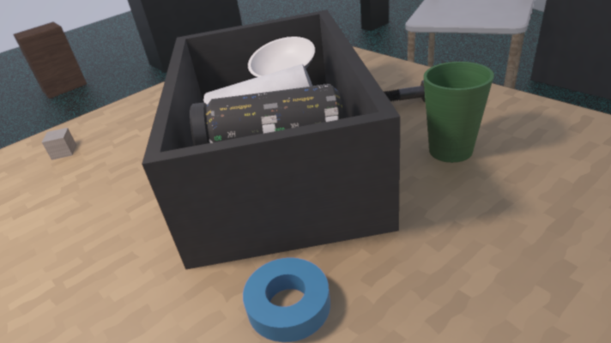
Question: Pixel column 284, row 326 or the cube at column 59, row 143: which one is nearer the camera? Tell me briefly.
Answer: pixel column 284, row 326

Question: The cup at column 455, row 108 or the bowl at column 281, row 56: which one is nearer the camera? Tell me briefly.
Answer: the cup

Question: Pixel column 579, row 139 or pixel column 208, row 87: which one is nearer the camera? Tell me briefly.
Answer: pixel column 579, row 139

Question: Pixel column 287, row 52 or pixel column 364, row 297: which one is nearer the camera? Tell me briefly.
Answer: pixel column 364, row 297

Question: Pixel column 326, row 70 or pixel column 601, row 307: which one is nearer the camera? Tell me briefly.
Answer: pixel column 601, row 307

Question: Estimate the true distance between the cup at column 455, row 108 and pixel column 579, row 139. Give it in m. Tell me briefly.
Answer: Somewhere around 0.160 meters.

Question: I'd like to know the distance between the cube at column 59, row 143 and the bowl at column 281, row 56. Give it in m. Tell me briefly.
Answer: 0.325 meters or so.

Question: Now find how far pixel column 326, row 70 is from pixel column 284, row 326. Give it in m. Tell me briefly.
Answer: Close to 0.380 meters.

